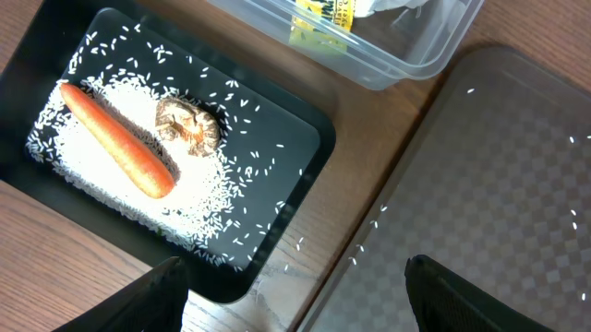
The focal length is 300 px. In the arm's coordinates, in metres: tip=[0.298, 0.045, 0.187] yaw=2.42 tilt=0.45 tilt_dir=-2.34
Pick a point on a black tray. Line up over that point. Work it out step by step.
Black tray: pixel (50, 44)
Where the gripper would land: (291, 199)
Error right in the image ≈ -0.220 m
Error up in the image ≈ 0.141 m
Image right, in the arm's axes = (cos(yaw), sin(yaw)) = (cos(2.42), sin(2.42)) = (-0.751, 0.661)
Image up, in the arm's axes = (-sin(yaw), cos(yaw)) = (-0.661, -0.751)
Move = error right × image right + error up × image up = -0.220 × (-0.751, 0.661) + 0.141 × (-0.661, -0.751) = (0.072, -0.251) m
Goal = tip + move = (0.298, 0.045) + (0.072, -0.251) = (0.370, -0.206) m
Distance to move = √(0.072² + (-0.251)²) = 0.261 m
Lined up before the move (within 0.02 m)? 0.261 ≥ 0.02, so no
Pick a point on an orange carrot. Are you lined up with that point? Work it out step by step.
Orange carrot: pixel (142, 166)
Where the gripper would land: (291, 199)
Error right in the image ≈ -0.130 m
Error up in the image ≈ 0.032 m
Image right, in the arm's axes = (cos(yaw), sin(yaw)) = (cos(2.42), sin(2.42)) = (-0.751, 0.661)
Image up, in the arm's axes = (-sin(yaw), cos(yaw)) = (-0.661, -0.751)
Move = error right × image right + error up × image up = -0.130 × (-0.751, 0.661) + 0.032 × (-0.661, -0.751) = (0.076, -0.110) m
Goal = tip + move = (0.298, 0.045) + (0.076, -0.110) = (0.374, -0.065) m
Distance to move = √(0.076² + (-0.110)²) = 0.134 m
Lined up (within 0.02 m)? 0.134 ≥ 0.02, so no
